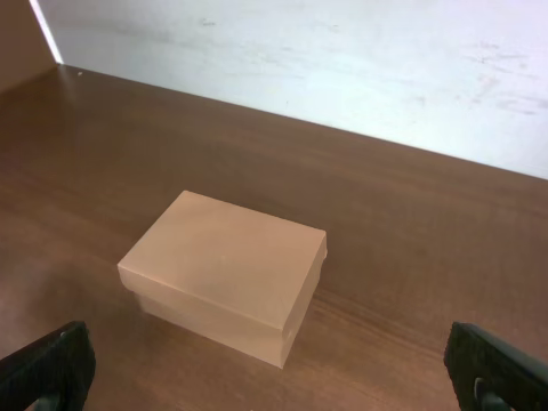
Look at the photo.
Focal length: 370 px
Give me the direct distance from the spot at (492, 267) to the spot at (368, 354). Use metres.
0.232 metres or so.
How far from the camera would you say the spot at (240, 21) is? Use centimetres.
Roughly 73.0 centimetres.
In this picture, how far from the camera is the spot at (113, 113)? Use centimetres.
Roughly 84.1 centimetres from the viewpoint.
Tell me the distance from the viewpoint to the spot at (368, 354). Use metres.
Its depth is about 0.432 metres.
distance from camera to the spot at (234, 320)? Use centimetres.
About 37.3 centimetres.
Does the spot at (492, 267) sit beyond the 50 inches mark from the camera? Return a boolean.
false
